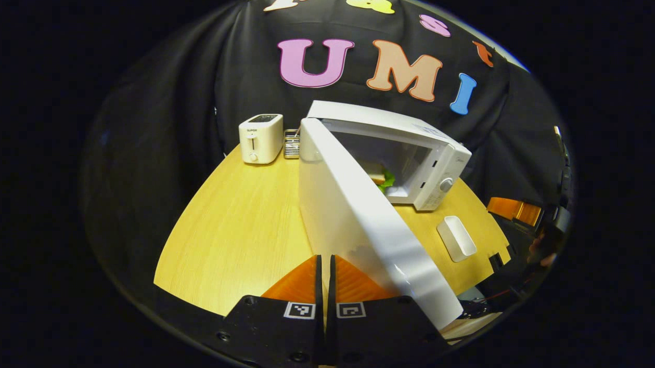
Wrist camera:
the white microwave at pixel (410, 140)-to-toaster at pixel (259, 138) depth gap (cm) = 18.1
the wooden table at pixel (244, 226) depth estimate (cm) = 33.6
lens-to-spot at (353, 195) distance (cm) = 13.3
distance from camera to the spot at (330, 196) (cm) = 17.0
direct distance the toaster at pixel (259, 138)–the wooden table at pixel (244, 226) (cm) = 32.8
